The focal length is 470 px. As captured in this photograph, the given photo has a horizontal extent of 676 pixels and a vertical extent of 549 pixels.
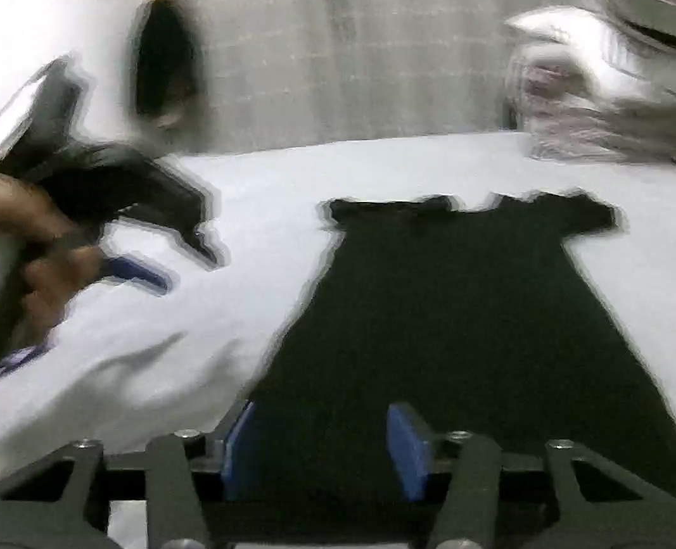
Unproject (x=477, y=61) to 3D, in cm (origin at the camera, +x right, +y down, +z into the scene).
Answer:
(73.4, -112.6, 222.1)

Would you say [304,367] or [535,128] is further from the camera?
[535,128]

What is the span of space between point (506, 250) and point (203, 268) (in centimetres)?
33.6

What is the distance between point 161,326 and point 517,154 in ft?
2.965

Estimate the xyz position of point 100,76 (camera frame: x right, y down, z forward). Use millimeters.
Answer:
(-1314, -1128, 2232)

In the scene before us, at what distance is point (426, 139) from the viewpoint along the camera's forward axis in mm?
1399

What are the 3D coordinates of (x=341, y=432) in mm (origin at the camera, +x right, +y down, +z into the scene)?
(2, 77, 221)

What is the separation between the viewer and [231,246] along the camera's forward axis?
1.987 feet

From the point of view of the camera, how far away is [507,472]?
3.17 inches

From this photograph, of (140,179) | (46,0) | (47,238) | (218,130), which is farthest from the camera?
(218,130)

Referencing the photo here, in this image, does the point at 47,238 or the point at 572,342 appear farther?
the point at 572,342

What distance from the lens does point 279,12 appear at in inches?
93.32

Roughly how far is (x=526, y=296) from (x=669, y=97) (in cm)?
72.5

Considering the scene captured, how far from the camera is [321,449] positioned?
0.690 feet

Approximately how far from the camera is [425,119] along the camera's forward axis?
7.929 ft

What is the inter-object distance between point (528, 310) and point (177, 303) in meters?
0.324

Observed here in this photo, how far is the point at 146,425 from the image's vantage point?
267mm

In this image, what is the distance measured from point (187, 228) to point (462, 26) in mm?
2387

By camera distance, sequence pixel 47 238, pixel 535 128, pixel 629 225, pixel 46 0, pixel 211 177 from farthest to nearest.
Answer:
1. pixel 46 0
2. pixel 211 177
3. pixel 535 128
4. pixel 629 225
5. pixel 47 238

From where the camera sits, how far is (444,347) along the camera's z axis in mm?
292

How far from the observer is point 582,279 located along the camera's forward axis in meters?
0.358

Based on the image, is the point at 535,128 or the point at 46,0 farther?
the point at 46,0

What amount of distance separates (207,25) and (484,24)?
1.588m
